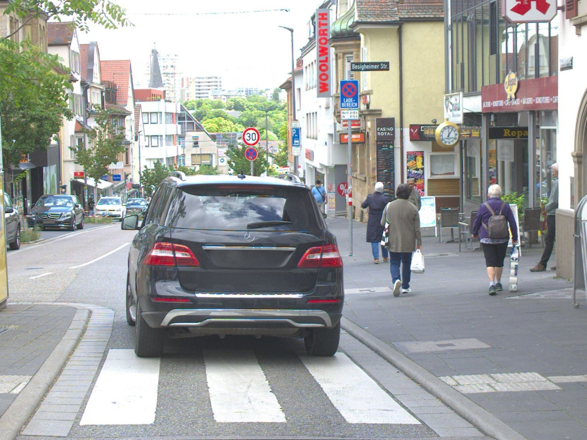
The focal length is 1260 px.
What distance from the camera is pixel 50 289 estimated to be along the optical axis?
20.8 meters

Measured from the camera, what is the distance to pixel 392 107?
45.6m

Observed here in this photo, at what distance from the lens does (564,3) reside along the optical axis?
61.6ft

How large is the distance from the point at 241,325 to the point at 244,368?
67cm

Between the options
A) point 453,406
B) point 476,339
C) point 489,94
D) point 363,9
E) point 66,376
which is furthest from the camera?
point 363,9

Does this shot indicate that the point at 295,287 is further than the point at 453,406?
Yes

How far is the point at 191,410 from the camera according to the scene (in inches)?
360

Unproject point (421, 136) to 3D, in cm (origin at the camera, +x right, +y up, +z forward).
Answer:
(464, 303, 4576)

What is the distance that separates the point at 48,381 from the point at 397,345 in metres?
4.28

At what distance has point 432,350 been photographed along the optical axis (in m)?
12.6

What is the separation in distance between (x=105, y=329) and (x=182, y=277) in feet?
12.9

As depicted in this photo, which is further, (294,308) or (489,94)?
(489,94)

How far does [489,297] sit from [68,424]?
9.79 meters

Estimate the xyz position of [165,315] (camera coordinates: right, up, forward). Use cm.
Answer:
(-110, -82, 1080)

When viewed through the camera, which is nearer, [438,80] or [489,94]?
[489,94]

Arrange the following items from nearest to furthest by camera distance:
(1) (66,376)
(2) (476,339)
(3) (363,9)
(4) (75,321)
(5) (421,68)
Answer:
(1) (66,376) → (2) (476,339) → (4) (75,321) → (5) (421,68) → (3) (363,9)

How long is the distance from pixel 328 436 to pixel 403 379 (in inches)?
113

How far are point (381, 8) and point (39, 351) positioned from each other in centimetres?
3506

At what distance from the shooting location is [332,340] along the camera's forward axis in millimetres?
11507

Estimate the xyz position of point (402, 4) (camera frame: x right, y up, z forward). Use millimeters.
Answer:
(3948, 7793, 45716)

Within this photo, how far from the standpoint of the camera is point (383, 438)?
824cm

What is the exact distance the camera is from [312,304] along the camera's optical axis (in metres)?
10.9

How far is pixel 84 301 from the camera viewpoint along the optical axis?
17989 millimetres
